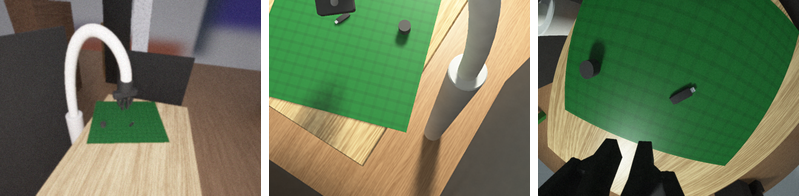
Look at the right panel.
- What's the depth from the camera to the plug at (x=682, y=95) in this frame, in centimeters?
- 18.9 centimeters.
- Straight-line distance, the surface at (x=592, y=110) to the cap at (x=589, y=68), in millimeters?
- 90 millimeters.
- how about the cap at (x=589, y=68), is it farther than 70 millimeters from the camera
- Yes.
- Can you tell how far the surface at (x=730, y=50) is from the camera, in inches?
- 6.5 inches.
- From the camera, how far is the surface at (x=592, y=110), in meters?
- 0.212 meters.
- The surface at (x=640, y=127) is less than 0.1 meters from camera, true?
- No.
